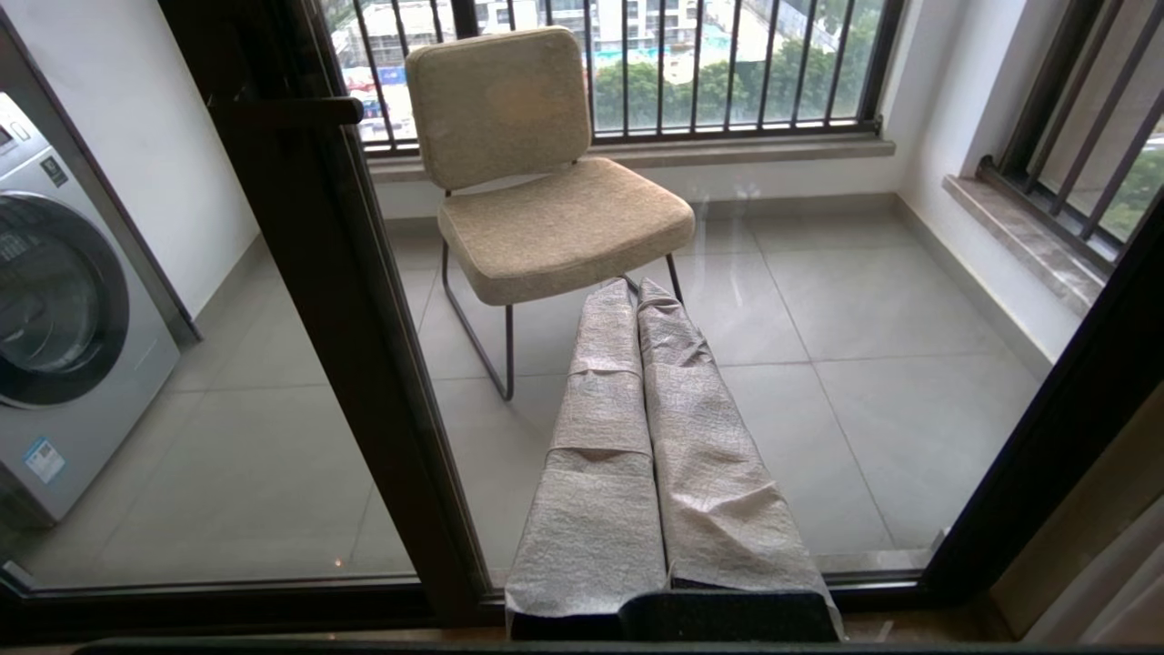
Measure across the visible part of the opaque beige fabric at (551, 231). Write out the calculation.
Actual span ≈ 61.8 cm
Endpoints: (457, 257), (679, 198)
Span in pixels = sqrt((679 - 457)^2 + (257 - 198)^2) = 230 px
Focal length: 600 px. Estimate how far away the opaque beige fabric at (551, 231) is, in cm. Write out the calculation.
Distance from the camera = focal length * actual span / span in pixels = 600 * 61.8 / 230 = 161.2 cm
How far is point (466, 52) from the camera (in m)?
1.592
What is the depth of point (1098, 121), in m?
1.558
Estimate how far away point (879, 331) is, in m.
1.769
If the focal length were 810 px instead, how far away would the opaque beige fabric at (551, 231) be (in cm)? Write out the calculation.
Distance from the camera = focal length * actual span / span in pixels = 810 * 61.8 / 230 = 217.6 cm
